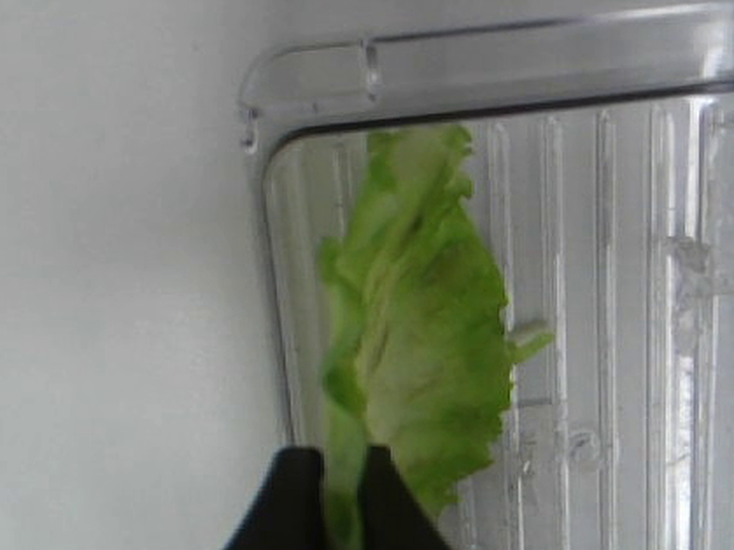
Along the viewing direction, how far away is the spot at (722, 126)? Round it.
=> 19 cm.
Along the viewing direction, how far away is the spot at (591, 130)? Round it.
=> 18 cm.
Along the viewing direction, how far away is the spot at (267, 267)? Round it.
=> 18 cm.
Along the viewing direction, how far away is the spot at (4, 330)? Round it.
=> 18 cm.
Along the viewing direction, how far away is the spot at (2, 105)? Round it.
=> 17 cm.
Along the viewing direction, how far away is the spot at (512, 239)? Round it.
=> 19 cm.
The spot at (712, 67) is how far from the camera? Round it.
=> 18 cm.
